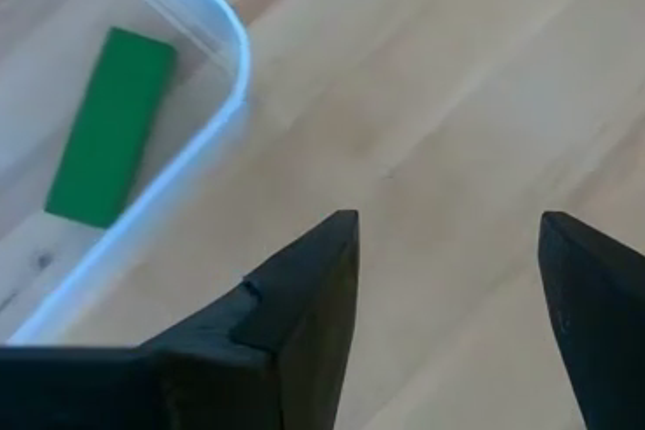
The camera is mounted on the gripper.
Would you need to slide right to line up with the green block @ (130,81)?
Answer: no
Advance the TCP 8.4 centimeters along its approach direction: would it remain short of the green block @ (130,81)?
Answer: yes
